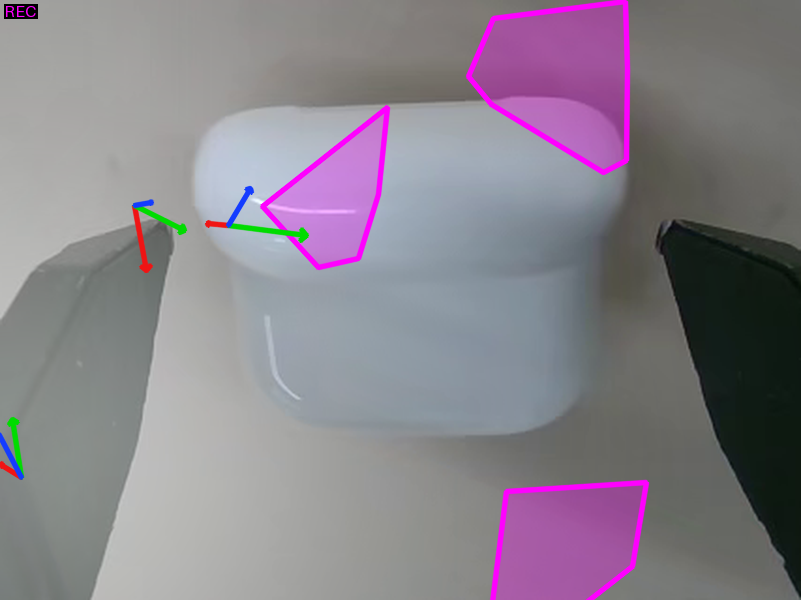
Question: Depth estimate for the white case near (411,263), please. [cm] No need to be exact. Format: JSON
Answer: {"value_cm": 9}

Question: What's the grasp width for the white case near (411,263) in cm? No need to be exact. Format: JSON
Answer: {"value_cm": 5}

